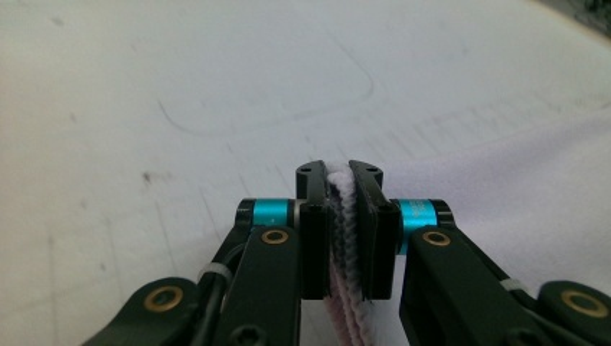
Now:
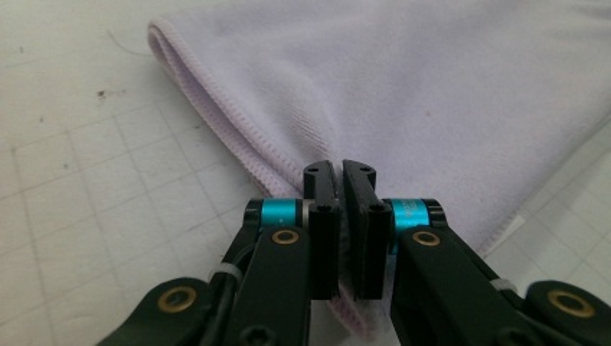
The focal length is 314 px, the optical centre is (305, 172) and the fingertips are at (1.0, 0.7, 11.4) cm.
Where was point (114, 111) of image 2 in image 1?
[158, 199]
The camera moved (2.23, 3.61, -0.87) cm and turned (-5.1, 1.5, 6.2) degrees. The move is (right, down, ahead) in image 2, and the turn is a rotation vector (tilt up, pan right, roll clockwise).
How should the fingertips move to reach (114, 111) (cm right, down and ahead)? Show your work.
Same point in image 1: (158, 199)
Lens distortion: small
Corrected for the turn = (158, 199) rotated by (5.1, -1.5, -6.2) degrees = (151, 187)
Disparity in y = 187 - 111 = 76 px
Pixels from centre = 187 - 172 = 15 px
Depth = (focal length * move down - pixels from centre * move ahead) / disparity = (314 * 3.61 - 15 * (-0.87)) / 76 = (1133.54 - (-13.05)) / 76 = 1146.59 / 76 = 15.1 cm
Right of the camera = (x - centre x) * depth / focal length = (114 - 305) * 15.1 / 314 = -9.2 cm
Down from the camera = (y - centre y) * depth / focal length = (111 - 172) * 15.1 / 314 = -2.9 cm
Offset = (right, down, depth) - fingertips = (-9.2, -2.9, 15.1) - (1.0, 0.7, 11.4) = (-10.2, -3.6, 3.7) cm
Would closing now pinch that exact spot? no
